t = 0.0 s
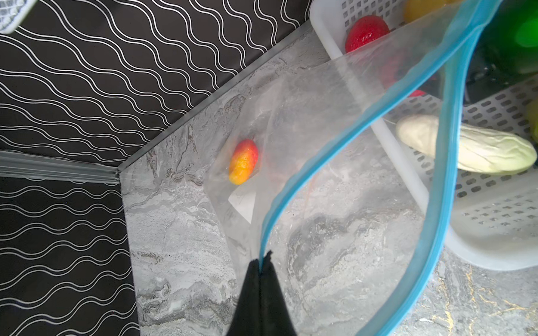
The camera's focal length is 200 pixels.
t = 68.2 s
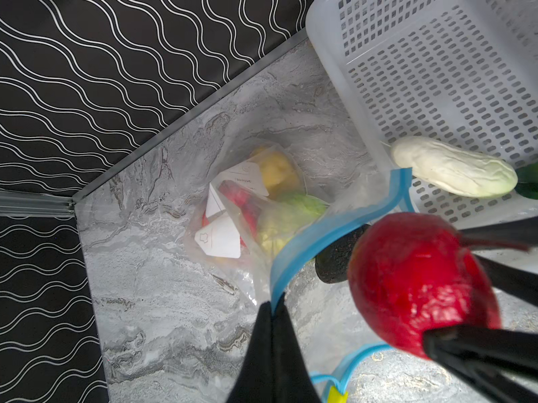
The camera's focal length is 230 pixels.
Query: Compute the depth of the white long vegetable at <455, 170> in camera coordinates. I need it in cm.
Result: 24.7
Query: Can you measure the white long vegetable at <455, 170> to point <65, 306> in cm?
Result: 72.4
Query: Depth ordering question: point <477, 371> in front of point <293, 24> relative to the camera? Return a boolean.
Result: true
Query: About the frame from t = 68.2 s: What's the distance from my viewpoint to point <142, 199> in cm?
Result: 46.4
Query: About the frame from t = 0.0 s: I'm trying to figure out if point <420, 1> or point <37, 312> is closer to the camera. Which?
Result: point <420, 1>
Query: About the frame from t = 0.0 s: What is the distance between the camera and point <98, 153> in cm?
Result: 51.3
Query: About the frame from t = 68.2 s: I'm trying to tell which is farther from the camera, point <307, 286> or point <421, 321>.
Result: point <307, 286>
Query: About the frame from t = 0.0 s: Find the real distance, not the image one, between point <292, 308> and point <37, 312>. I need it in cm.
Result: 46.9
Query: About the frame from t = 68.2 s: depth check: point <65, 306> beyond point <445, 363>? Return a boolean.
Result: true
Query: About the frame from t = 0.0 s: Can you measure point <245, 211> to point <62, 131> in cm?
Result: 42.8
